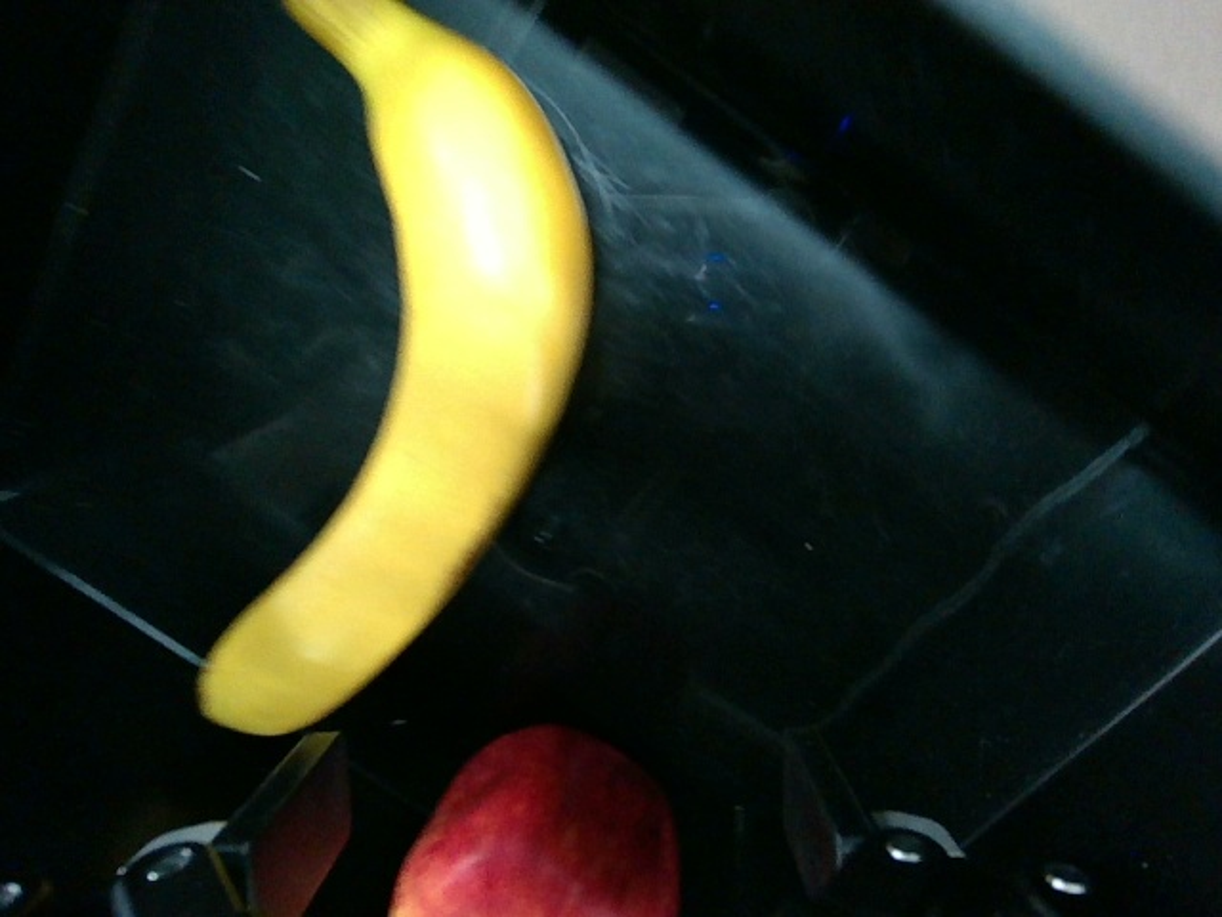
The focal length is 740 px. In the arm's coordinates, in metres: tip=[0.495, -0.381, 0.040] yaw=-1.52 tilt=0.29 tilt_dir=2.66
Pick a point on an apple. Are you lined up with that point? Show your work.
Apple: pixel (539, 828)
Spot straight below the gripper: (605, 633)
Error right in the picture ≈ -0.008 m
Error up in the picture ≈ -0.024 m
Picture right, in the arm's axes = (cos(yaw), sin(yaw)) = (cos(-1.52), sin(-1.52)) = (0.051, -0.999)
Picture up, in the arm's axes = (-sin(yaw), cos(yaw)) = (0.999, 0.051)
Move = error right × picture right + error up × picture up = -0.008 × (0.051, -0.999) + (-0.024) × (0.999, 0.051) = (-0.024, 0.007) m
Target = tip + move = (0.495, -0.381) + (-0.024, 0.007) = (0.471, -0.374) m
Distance to move = √((-0.024)² + 0.007²) = 0.025 m
Lined up (within 0.02 m)? 0.025 ≥ 0.02, so no
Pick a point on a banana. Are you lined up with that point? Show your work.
Banana: pixel (436, 392)
Spot straight below the gripper: (605, 633)
Error right in the picture ≈ -0.027 m
Error up in the picture ≈ 0.077 m
Picture right, in the arm's axes = (cos(yaw), sin(yaw)) = (cos(-1.52), sin(-1.52)) = (0.051, -0.999)
Picture up, in the arm's axes = (-sin(yaw), cos(yaw)) = (0.999, 0.051)
Move = error right × picture right + error up × picture up = -0.027 × (0.051, -0.999) + 0.077 × (0.999, 0.051) = (0.076, 0.031) m
Target = tip + move = (0.495, -0.381) + (0.076, 0.031) = (0.571, -0.350) m
Distance to move = √(0.076² + 0.031²) = 0.082 m
Lined up (within 0.02 m)? 0.082 ≥ 0.02, so no
